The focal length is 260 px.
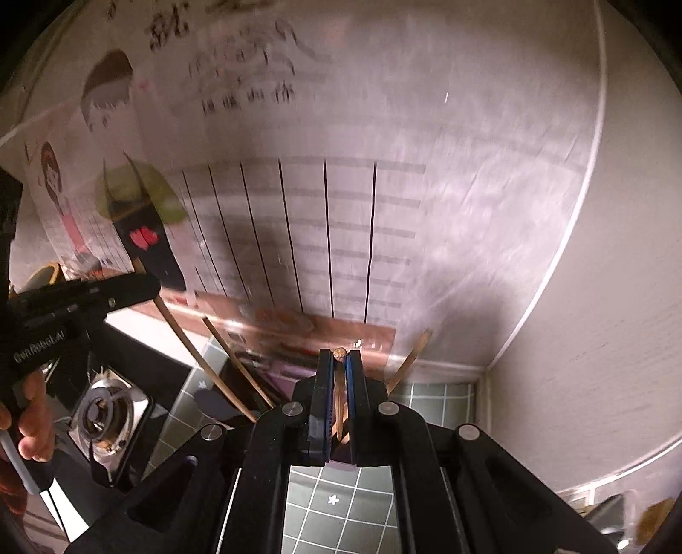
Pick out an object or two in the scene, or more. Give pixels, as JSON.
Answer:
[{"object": "gas stove burner", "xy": [99, 411]}, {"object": "side wall", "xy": [575, 341]}, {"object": "wooden chopstick", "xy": [339, 396]}]

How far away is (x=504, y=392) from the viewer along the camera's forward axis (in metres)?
0.26

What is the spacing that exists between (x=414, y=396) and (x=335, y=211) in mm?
282

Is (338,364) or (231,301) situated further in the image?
(231,301)

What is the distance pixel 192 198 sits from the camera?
250 millimetres

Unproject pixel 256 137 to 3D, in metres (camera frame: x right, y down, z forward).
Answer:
(-0.071, -0.131, 0.189)

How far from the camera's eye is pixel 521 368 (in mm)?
230

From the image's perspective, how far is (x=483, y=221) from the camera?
192 millimetres

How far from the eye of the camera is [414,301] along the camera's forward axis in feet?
0.91

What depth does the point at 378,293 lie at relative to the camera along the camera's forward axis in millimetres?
281

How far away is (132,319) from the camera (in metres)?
0.48

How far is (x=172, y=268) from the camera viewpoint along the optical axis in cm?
35.3

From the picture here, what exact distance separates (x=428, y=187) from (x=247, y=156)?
158 mm

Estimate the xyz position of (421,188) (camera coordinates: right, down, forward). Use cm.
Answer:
(6.5, -8.0, 19.0)

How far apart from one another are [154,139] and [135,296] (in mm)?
206

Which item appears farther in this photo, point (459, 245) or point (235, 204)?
point (235, 204)

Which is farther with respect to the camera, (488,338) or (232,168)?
(488,338)

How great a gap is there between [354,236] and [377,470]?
0.29 metres
